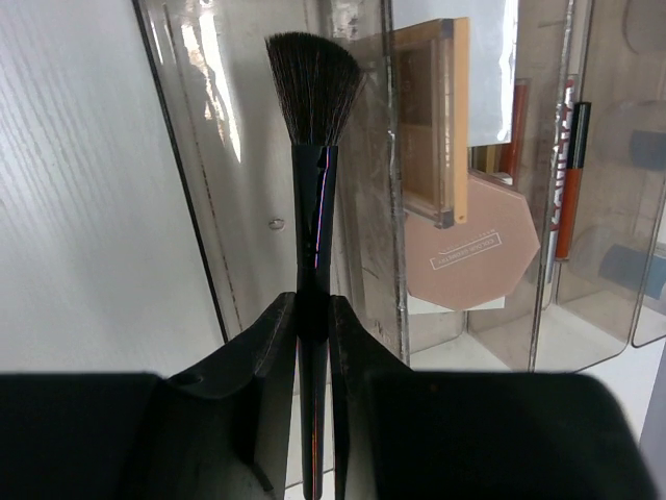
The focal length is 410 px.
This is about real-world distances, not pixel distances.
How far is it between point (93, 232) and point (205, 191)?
53 mm

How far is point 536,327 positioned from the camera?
21.5 cm

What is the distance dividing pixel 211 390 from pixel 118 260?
5.76 inches

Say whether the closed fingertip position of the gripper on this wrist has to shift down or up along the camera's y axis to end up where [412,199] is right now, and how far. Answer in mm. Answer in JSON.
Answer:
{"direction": "up", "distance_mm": 39}

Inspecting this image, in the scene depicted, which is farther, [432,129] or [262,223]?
[262,223]

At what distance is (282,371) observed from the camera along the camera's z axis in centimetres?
9.8

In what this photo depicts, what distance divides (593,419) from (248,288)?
0.195 meters

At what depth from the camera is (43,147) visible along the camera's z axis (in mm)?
164

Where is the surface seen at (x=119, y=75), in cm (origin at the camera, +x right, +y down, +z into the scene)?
(-8.6, -7.4, 16.4)

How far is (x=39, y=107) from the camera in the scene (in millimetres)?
159

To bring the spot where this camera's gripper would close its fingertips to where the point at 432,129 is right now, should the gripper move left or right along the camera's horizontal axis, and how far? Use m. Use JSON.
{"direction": "right", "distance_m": 0.040}

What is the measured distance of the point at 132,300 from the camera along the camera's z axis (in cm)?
19.7

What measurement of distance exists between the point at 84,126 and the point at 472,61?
0.168 metres

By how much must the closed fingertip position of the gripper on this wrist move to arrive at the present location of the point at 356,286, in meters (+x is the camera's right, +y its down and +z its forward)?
(0.020, -0.001, 0.068)

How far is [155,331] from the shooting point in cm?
20.7

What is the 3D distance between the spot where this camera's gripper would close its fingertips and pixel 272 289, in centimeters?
7.6

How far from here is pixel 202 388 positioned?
0.129 ft

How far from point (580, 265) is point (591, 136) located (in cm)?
8.2

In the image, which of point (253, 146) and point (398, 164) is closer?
point (398, 164)

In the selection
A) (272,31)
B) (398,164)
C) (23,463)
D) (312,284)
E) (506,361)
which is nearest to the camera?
(23,463)

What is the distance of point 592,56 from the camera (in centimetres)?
23.0

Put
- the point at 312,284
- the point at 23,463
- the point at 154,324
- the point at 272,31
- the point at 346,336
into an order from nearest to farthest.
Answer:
the point at 23,463, the point at 346,336, the point at 312,284, the point at 272,31, the point at 154,324

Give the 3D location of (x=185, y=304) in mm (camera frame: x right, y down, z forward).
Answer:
(-73, 25, 207)

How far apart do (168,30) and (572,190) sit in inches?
9.44

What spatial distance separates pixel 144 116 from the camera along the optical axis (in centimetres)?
17.2

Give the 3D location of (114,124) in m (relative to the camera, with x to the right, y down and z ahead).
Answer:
(-0.090, -0.056, 0.170)
